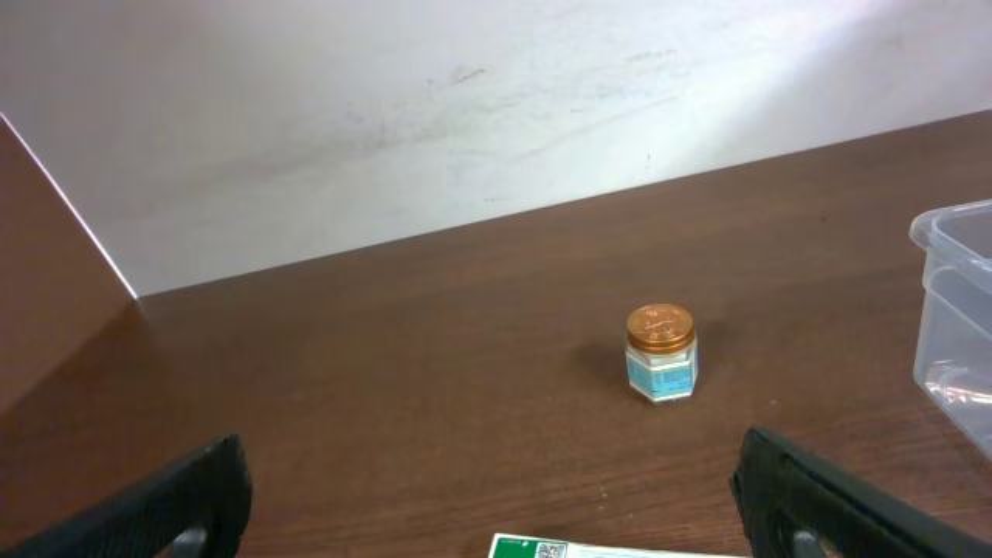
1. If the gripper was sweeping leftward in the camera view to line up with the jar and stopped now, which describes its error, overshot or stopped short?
overshot
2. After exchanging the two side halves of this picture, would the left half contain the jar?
yes
